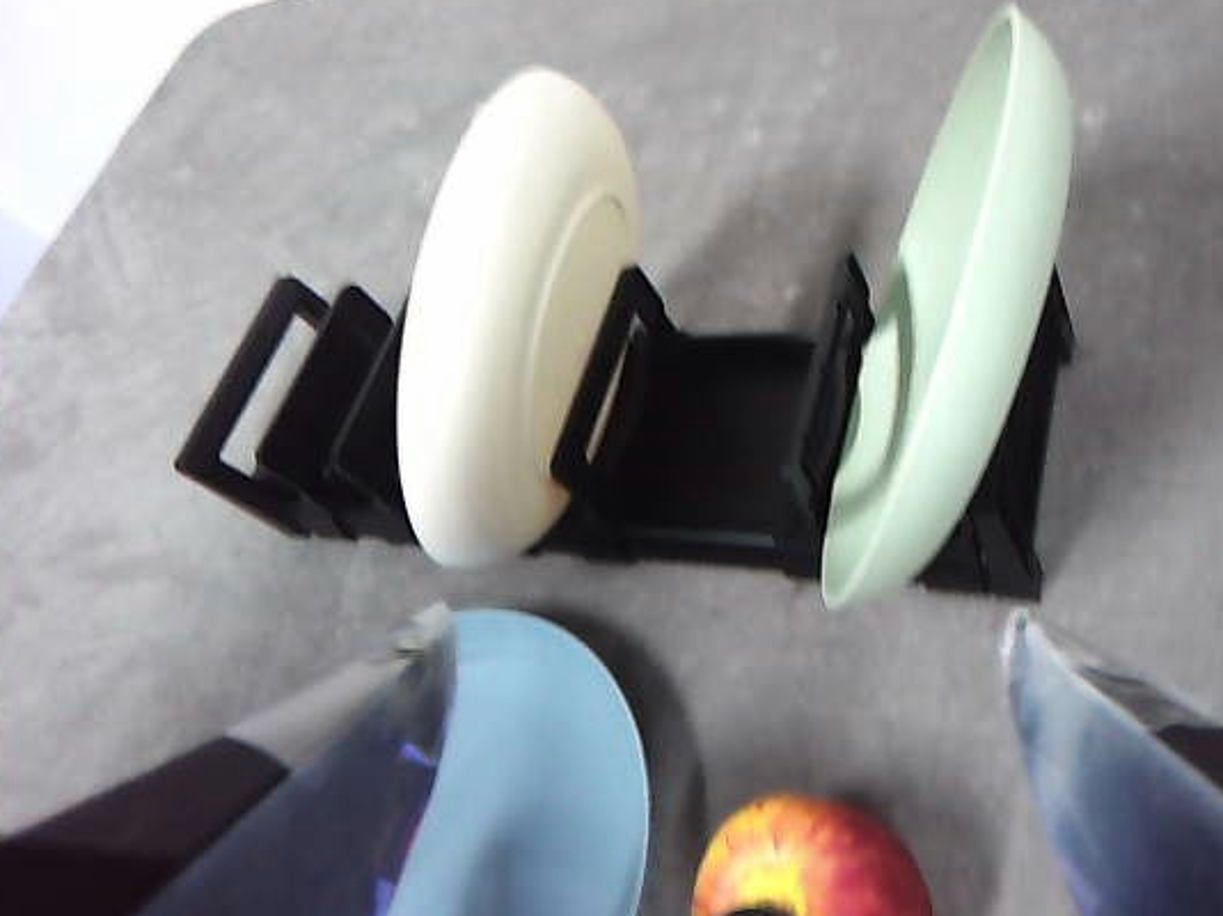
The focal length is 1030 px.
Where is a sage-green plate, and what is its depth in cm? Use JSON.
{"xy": [942, 365], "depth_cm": 25.1}
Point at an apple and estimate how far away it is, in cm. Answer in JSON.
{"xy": [816, 859], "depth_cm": 30.3}
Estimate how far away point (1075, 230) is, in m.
0.454
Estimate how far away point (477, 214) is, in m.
0.323
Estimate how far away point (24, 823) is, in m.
0.532
